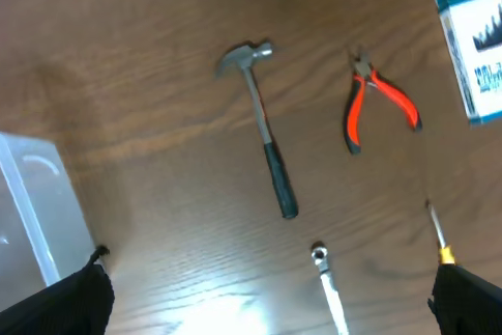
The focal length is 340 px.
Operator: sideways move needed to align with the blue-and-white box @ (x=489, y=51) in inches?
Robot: Right: 8.9 in.
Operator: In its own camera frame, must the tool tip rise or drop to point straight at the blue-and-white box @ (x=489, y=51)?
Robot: Up.
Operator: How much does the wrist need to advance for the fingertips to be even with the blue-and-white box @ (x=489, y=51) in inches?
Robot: Around 11.5 in.
